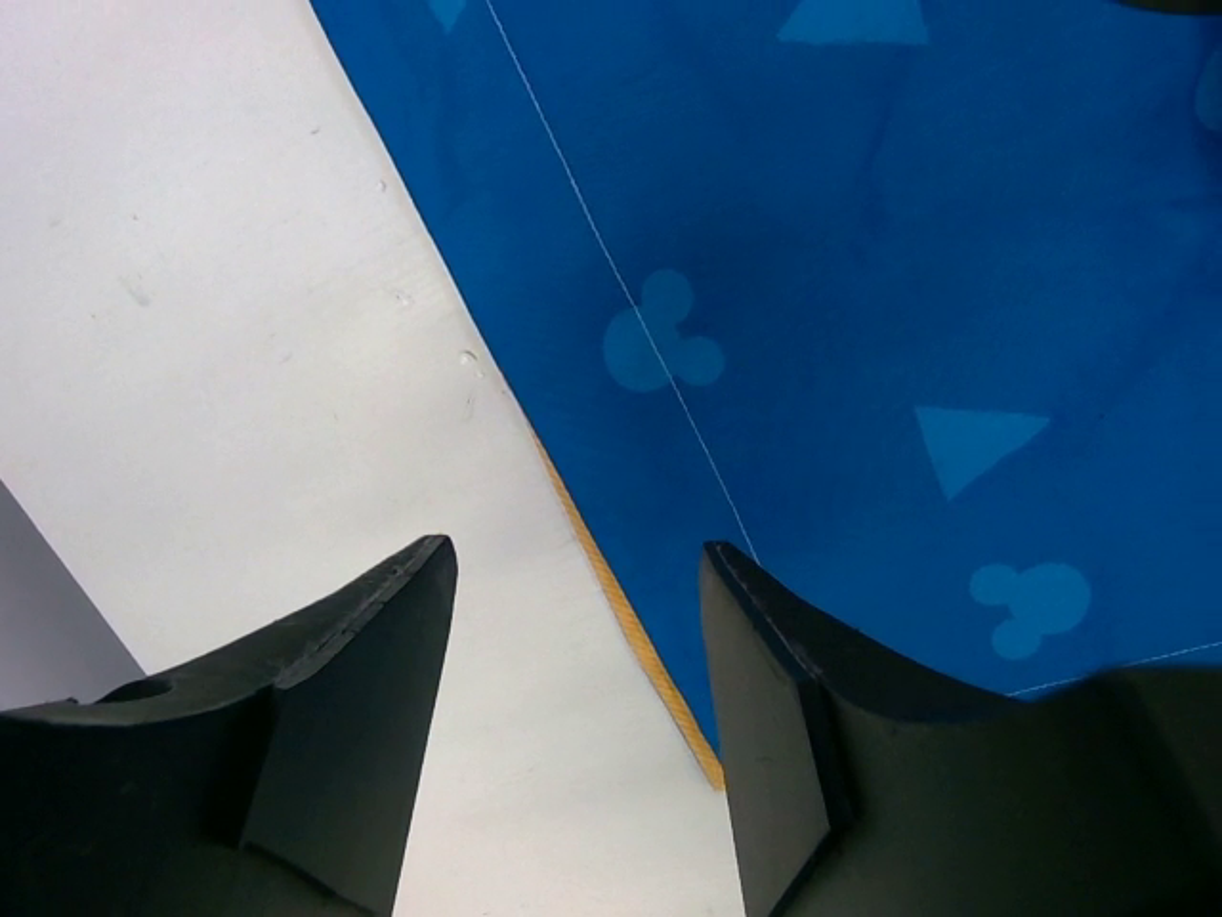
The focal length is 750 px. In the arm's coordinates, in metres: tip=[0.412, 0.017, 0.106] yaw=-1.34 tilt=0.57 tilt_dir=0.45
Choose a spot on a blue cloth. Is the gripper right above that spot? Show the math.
Blue cloth: pixel (842, 285)
Where the gripper would land: (623, 438)
Gap right in the picture ~ 0.059 m
Gap up in the picture ~ 0.047 m
Picture right, in the arm's axes = (cos(yaw), sin(yaw)) = (cos(-1.34), sin(-1.34)) = (0.229, -0.973)
Picture up, in the arm's axes = (-sin(yaw), cos(yaw)) = (0.973, 0.229)
Move = gap right * picture right + gap up * picture up = 0.059 * (0.229, -0.973) + 0.047 * (0.973, 0.229) = (0.059, -0.047) m
Target = tip + move = (0.412, 0.017) + (0.059, -0.047) = (0.471, -0.030) m
Length of the move = sqrt(0.059**2 + (-0.047)**2) = 0.075 m
Lined up (within 0.02 m)? 0.075 >= 0.02, so no
